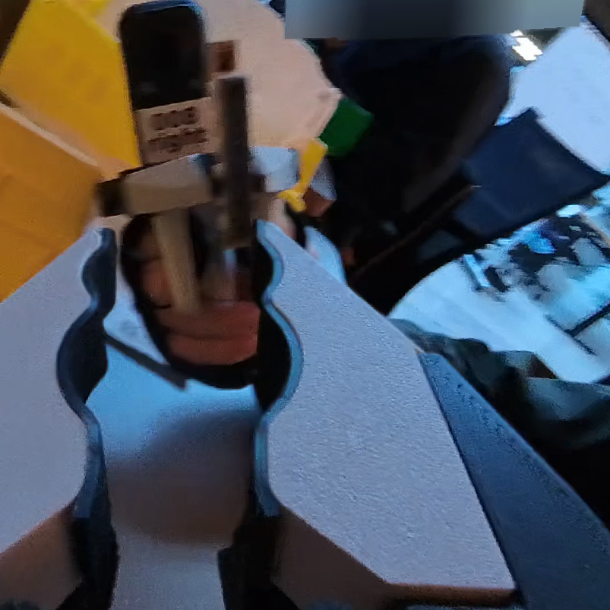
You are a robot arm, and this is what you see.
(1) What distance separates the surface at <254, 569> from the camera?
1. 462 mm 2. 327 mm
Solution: 2
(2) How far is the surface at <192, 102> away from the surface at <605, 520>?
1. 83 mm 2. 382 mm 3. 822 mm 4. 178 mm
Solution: 2
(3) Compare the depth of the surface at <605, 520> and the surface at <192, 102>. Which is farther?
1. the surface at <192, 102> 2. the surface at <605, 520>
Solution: 2
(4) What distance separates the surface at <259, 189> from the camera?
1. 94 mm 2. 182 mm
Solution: 2
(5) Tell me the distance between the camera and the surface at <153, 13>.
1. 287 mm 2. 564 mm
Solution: 1
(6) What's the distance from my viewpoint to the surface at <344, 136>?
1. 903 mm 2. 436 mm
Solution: 1
